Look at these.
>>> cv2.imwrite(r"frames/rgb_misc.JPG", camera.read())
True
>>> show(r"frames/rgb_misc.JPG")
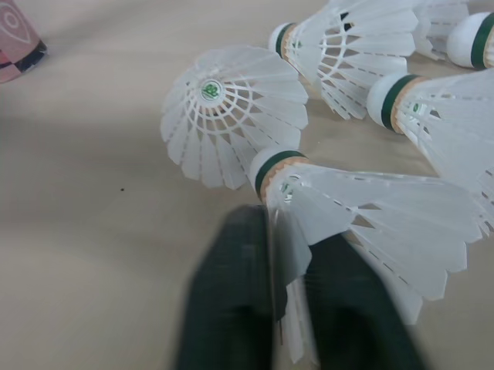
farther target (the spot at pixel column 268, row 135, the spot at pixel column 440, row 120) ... the spot at pixel column 268, row 135
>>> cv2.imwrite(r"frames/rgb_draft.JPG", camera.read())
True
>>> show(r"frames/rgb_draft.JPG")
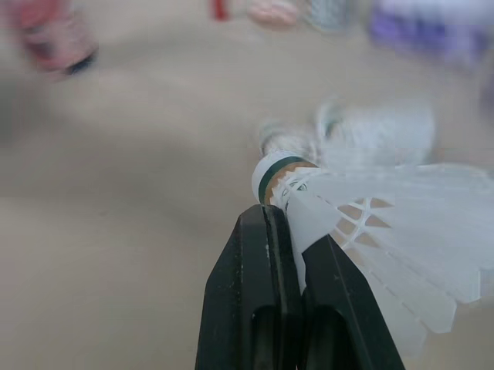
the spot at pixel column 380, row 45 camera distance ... 375 mm
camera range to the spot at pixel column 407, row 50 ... 359 mm
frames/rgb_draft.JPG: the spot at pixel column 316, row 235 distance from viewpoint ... 70 mm
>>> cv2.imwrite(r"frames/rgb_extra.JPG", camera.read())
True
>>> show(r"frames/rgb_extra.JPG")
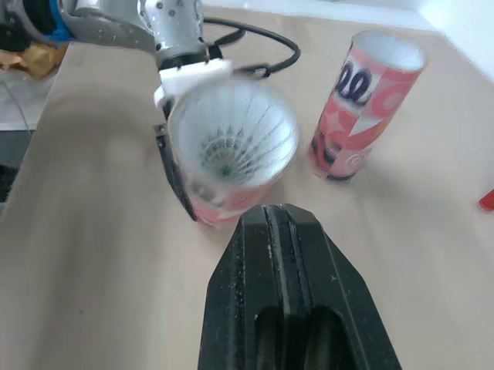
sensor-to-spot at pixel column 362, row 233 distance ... 317 mm
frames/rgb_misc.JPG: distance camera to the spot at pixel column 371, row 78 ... 162 mm
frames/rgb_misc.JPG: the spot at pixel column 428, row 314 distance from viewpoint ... 96 mm
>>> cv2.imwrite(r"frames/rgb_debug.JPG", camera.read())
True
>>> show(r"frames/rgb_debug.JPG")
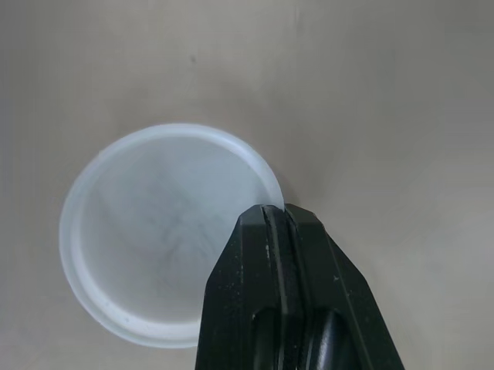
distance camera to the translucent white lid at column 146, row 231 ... 100 mm
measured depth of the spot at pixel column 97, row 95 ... 99 mm
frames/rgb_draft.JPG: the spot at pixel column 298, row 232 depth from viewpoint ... 72 mm
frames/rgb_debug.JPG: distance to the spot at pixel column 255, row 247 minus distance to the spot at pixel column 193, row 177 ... -31 mm
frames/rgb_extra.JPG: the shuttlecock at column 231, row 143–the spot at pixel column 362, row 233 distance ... 189 mm
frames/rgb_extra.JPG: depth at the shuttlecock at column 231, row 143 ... 207 mm
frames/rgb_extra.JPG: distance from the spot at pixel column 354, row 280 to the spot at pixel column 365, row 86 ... 249 mm
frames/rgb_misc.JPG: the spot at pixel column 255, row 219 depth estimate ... 77 mm
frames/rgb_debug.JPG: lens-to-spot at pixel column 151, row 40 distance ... 99 mm
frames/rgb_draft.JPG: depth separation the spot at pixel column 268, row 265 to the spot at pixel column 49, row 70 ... 250 mm
